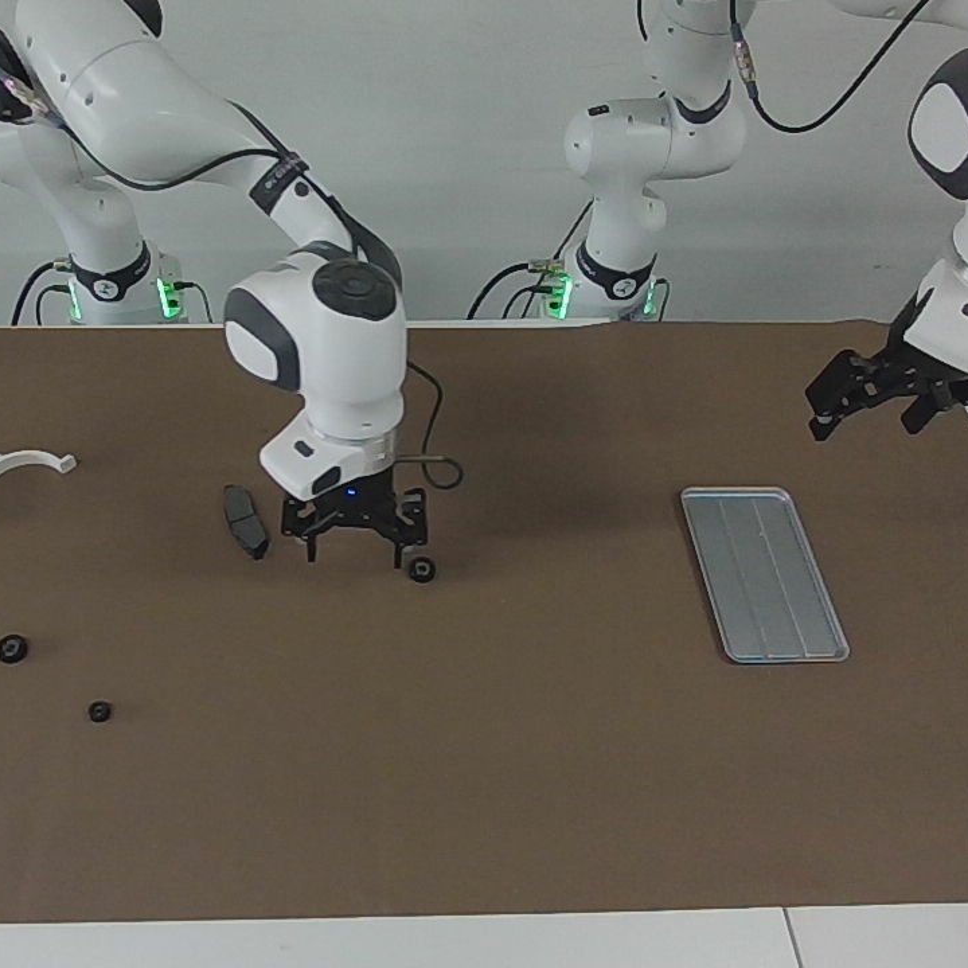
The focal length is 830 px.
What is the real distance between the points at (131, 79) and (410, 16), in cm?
99.1
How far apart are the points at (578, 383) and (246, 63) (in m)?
0.915
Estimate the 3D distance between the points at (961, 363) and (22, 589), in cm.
93.5
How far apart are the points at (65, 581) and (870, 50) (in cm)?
172.8
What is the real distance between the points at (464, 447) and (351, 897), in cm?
56.7
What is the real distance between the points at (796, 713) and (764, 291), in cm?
147.4
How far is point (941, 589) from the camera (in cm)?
99.6
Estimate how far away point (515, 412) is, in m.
1.151
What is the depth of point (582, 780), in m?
0.856
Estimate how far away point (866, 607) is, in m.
0.982
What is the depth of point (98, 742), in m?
0.867
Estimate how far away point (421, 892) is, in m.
0.791
